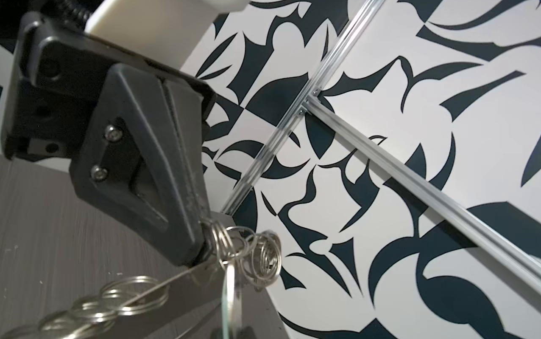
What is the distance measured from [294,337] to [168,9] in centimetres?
69.8

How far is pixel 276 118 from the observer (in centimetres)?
84.8

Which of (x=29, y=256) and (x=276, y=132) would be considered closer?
(x=29, y=256)

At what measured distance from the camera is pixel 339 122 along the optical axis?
28.43 inches

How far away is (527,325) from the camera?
17.65 inches

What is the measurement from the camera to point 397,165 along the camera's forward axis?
0.60 meters

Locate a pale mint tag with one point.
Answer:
[227, 308]

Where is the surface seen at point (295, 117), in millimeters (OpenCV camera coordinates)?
(65, -138, 850)

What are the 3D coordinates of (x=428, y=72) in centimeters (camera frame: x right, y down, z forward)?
(31.7, -18.5, 64.3)

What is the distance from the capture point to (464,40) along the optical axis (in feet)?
2.02

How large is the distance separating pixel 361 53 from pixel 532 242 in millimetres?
507

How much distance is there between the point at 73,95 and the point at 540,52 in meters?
0.68

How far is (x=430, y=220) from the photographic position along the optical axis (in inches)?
22.20

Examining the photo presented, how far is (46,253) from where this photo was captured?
1.331ft

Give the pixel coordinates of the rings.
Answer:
[107,302]

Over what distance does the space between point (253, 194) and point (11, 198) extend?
1.990 feet

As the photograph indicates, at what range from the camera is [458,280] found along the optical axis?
51.2cm

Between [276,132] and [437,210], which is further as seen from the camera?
[276,132]

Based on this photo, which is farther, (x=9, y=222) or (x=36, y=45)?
(x=9, y=222)
